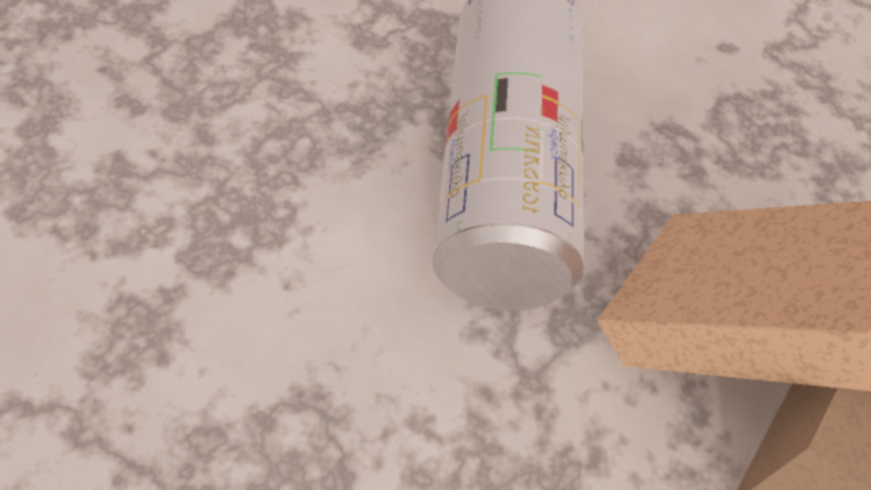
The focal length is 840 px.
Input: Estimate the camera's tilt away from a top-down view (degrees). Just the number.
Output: 34
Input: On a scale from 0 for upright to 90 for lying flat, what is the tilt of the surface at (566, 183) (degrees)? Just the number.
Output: 52
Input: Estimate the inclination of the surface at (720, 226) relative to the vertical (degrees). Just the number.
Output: 43
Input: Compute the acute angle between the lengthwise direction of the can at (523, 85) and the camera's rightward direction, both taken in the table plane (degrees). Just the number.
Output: 85
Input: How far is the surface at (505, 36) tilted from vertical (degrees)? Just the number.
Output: 70
